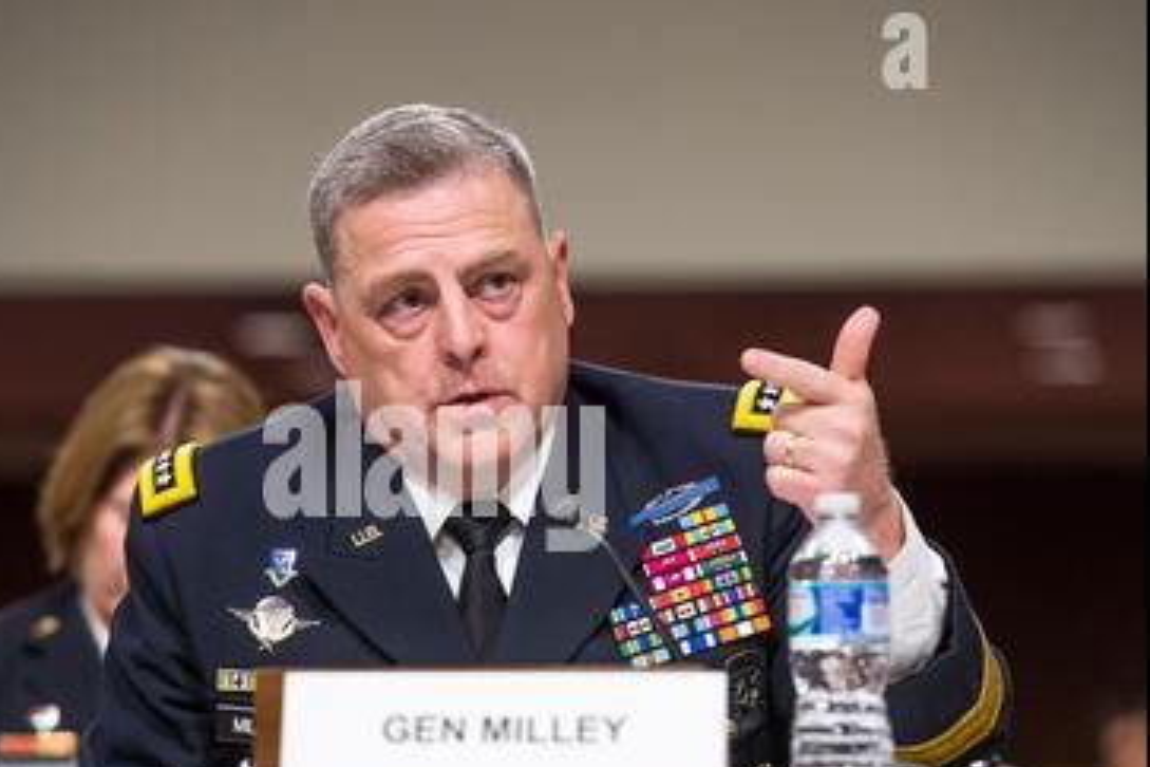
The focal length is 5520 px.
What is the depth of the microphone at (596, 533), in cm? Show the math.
Edges: (544, 495), (682, 652)
Actual size across the line of sight ≈ 19.9 cm
Size in pixels = √((682 - 544)² + (652 - 495)²) = 209 px
Depth = focal length · actual size / size in pixels = 5520 · 19.9 / 209 = 525.6 cm
